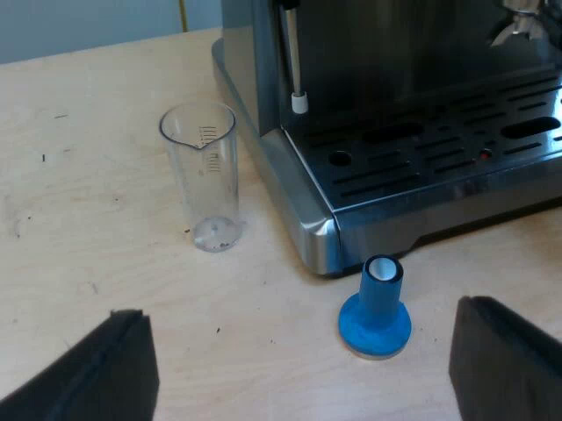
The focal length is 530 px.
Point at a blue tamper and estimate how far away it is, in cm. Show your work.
Position in the image: (376, 309)
Endpoints: (341, 306), (405, 306)
Span in pixels = 405 - 341 = 64 px
True span ≈ 4.5 cm
Distance = focal length × true span / span in pixels = 530 × 4.5 / 64 = 37.3 cm
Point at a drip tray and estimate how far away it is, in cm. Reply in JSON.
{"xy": [457, 149], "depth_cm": 43.3}
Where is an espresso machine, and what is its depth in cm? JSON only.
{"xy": [421, 132], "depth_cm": 45.7}
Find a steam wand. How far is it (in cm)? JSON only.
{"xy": [295, 61], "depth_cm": 40.2}
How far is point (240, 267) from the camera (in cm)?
42.4
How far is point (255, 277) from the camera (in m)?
0.417
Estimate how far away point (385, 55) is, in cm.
44.4
